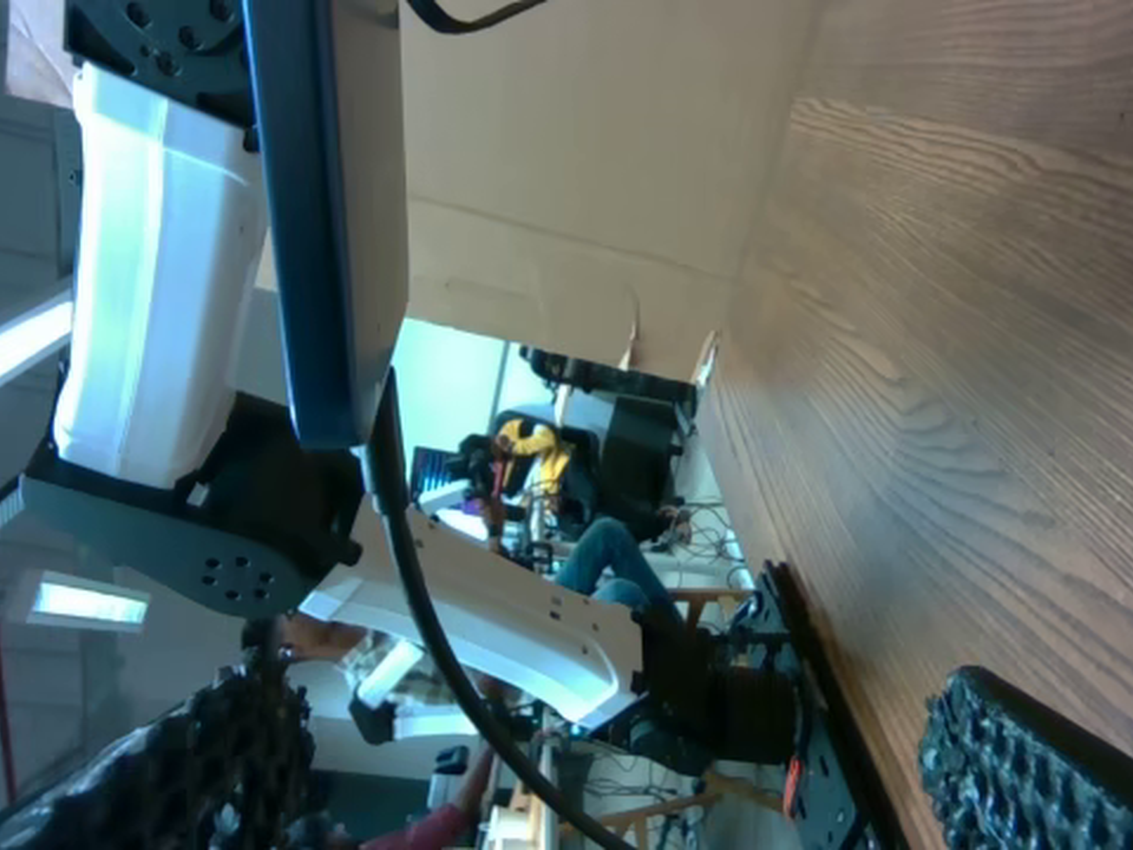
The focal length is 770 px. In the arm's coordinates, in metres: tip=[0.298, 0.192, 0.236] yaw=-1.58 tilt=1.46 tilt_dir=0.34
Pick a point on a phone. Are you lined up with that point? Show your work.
Phone: pixel (322, 213)
Spot straight below the gripper: right of the image
Gap right in the image ≈ 0.035 m, ignoring height (the point only appears left of the landing spot because of the viewpoint)
Gap up in the image ≈ 0.033 m
Image right, in the arm's axes = (cos(yaw), sin(yaw)) = (cos(-1.58), sin(-1.58)) = (-0.009, -1.000)
Image up, in the arm's axes = (-sin(yaw), cos(yaw)) = (1.000, -0.009)
Move = gap right × image right + gap up × image up = 0.035 × (-0.009, -1.000) + 0.033 × (1.000, -0.009) = (0.033, -0.035) m
Goal = tip + move = (0.298, 0.192) + (0.033, -0.035) = (0.331, 0.157) m
Length of the move = √(0.033² + (-0.035)²) = 0.048 m
Lined up (within 0.02 m)? 0.048 ≥ 0.02, so no
